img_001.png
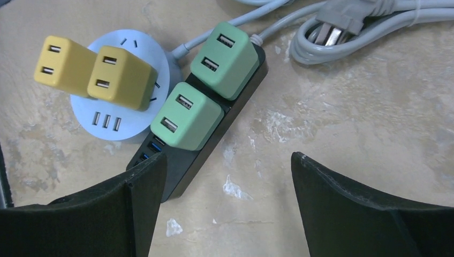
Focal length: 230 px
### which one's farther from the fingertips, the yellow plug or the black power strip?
the yellow plug

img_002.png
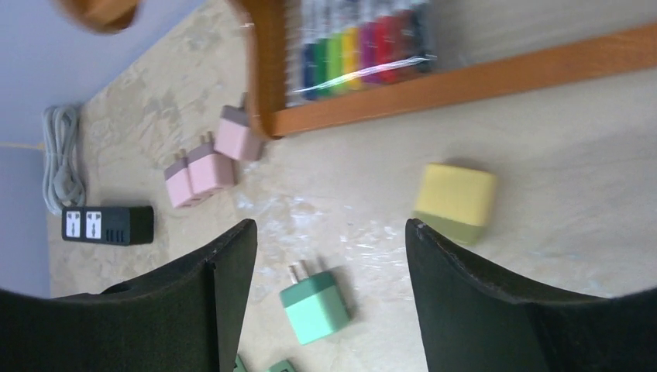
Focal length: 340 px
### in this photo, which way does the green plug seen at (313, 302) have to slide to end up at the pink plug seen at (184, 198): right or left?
left

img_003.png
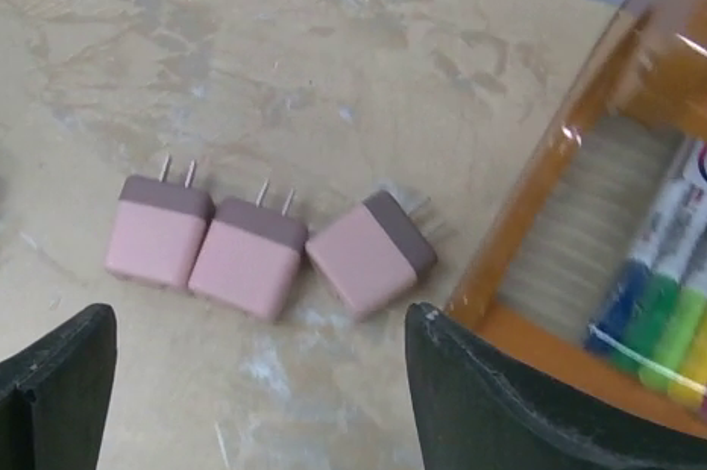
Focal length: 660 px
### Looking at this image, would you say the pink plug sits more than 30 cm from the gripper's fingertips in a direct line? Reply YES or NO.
NO

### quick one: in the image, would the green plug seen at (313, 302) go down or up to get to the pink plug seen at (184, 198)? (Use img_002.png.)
up

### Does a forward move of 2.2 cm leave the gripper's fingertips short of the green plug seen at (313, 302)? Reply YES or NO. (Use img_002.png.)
NO

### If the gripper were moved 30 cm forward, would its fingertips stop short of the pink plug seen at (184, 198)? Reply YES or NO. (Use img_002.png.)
NO

